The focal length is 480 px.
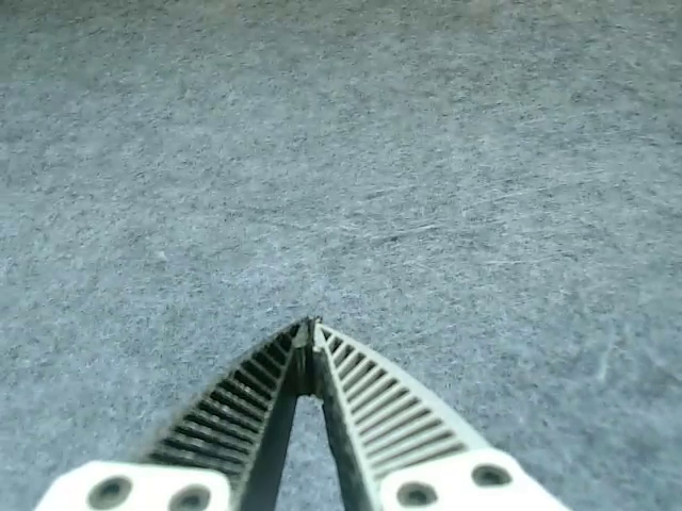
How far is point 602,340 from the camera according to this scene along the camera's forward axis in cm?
17.1

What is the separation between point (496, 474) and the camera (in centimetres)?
7.7

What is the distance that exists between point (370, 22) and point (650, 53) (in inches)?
6.02

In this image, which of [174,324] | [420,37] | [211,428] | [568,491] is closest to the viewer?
[211,428]

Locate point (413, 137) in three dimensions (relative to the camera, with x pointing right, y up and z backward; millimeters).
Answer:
(36, 59, -239)

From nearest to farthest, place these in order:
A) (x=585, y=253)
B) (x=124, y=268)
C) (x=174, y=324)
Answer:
(x=585, y=253), (x=174, y=324), (x=124, y=268)

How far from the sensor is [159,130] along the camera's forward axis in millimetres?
282

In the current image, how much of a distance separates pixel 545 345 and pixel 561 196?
68mm

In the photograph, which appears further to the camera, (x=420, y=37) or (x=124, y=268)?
(x=420, y=37)

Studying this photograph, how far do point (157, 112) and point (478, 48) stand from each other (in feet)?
0.624

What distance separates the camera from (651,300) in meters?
0.175

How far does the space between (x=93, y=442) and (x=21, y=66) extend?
30.2cm

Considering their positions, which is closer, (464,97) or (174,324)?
(174,324)

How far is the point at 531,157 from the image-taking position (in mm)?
219

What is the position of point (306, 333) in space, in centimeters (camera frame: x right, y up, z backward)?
(-0.9, -2.0, -12.4)

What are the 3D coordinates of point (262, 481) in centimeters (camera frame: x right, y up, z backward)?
(-1.4, -4.1, -8.8)

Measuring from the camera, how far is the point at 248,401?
0.098 m

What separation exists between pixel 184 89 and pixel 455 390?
0.239 m

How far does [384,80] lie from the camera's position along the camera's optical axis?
26.5 centimetres

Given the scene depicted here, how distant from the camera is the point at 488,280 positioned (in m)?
0.191

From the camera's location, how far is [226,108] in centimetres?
28.0

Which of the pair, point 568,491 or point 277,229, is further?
point 277,229

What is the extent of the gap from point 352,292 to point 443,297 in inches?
1.48
